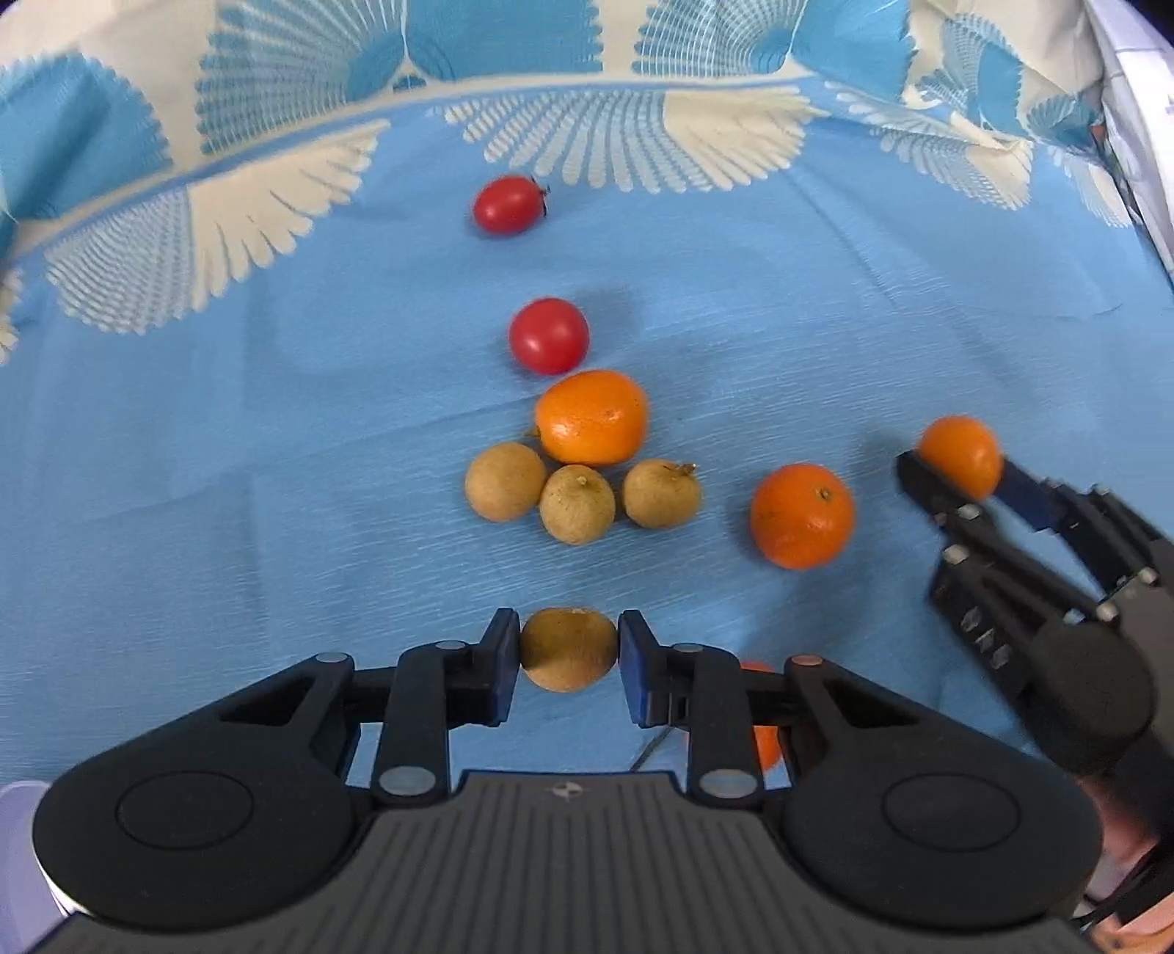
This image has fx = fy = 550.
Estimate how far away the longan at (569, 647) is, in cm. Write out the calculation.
Physical size ≈ 2.2 cm
Edge pixels: (569, 607), (569, 693)
Size in the image = 693 - 607 = 86 px
Depth = focal length × physical size / size in the image = 550 × 2.2 / 86 = 14.1 cm
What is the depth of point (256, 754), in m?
0.058
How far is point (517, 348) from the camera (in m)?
0.196
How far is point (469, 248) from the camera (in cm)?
23.2
